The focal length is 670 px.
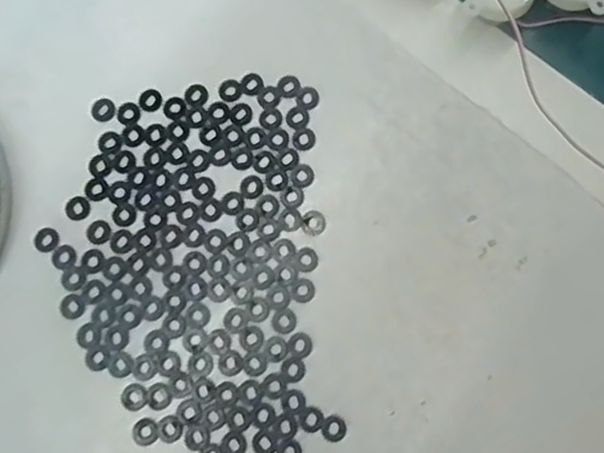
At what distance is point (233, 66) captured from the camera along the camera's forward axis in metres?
0.310

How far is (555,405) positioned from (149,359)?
172 mm

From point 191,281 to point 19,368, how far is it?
78 millimetres

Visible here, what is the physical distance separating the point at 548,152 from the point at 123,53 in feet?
0.659

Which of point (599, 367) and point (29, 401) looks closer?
point (599, 367)

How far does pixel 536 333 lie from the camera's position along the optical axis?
0.922 feet

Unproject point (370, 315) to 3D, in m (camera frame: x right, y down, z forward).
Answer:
(0.031, 0.037, 0.293)

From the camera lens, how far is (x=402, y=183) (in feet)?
0.974

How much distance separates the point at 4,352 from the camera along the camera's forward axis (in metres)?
0.310

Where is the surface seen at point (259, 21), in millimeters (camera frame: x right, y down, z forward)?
(-19, -97, 310)

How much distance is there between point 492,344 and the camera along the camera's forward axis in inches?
11.16

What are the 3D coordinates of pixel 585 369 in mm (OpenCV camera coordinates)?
(119, 59, 276)

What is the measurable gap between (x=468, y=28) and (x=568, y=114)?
0.060 m

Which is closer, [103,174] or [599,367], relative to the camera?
[599,367]

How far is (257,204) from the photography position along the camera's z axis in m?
0.304

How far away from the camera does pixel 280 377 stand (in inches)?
11.72

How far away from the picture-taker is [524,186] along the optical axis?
0.942 feet

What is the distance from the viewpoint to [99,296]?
31.1 centimetres

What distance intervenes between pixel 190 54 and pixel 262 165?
0.063 m

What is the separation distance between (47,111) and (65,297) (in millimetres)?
85

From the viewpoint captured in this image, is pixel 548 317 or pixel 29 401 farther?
pixel 29 401
